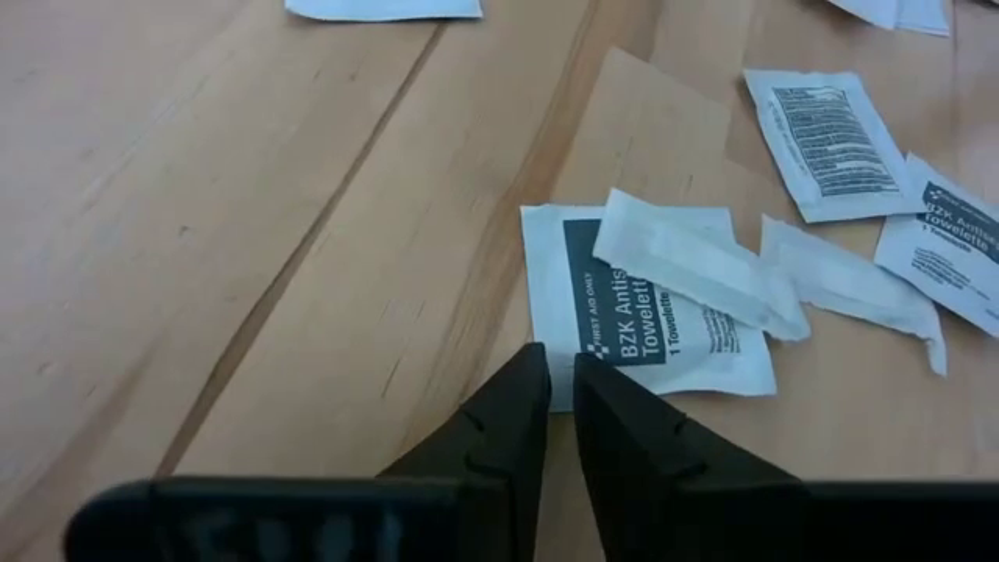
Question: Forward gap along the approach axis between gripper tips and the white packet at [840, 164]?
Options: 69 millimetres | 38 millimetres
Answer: 69 millimetres

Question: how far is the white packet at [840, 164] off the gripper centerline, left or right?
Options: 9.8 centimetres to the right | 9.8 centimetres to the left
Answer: 9.8 centimetres to the right

